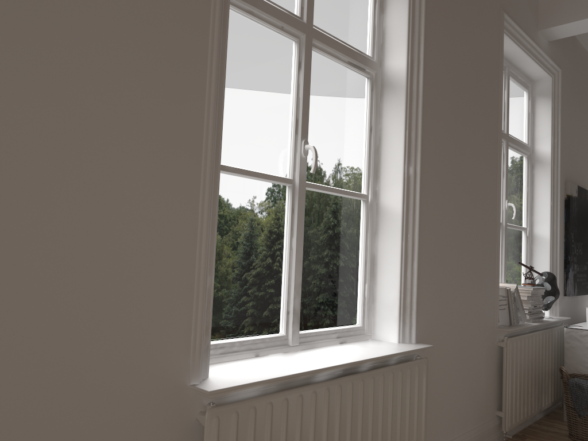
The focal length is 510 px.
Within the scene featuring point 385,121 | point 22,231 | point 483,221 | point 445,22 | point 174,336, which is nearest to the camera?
point 22,231

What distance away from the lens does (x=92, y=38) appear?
4.00 ft

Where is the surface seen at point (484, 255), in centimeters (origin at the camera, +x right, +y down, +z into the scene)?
(108, 20, 289)

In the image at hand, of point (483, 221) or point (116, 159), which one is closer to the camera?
point (116, 159)

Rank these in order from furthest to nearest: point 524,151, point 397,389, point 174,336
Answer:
1. point 524,151
2. point 397,389
3. point 174,336

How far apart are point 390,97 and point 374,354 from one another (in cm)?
119

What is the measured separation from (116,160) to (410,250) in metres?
1.46

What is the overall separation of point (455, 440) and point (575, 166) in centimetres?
282

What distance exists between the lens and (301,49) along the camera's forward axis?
205cm

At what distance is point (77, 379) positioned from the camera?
118 centimetres

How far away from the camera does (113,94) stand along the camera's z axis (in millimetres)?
1255

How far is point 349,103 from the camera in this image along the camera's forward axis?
2.32m

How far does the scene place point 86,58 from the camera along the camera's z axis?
1.21m

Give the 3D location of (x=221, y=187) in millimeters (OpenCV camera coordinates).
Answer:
(-252, -115, 1766)

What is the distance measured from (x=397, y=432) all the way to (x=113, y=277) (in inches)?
53.9

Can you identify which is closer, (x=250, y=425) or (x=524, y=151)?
(x=250, y=425)

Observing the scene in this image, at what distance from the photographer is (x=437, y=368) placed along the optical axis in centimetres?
246

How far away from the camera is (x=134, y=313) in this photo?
1.29 metres

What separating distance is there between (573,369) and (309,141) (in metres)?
2.62

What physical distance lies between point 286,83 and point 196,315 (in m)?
1.03

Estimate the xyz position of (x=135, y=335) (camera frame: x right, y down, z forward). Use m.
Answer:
(-0.40, 0.29, 1.29)

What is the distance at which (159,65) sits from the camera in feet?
4.43

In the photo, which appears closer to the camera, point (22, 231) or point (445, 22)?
point (22, 231)
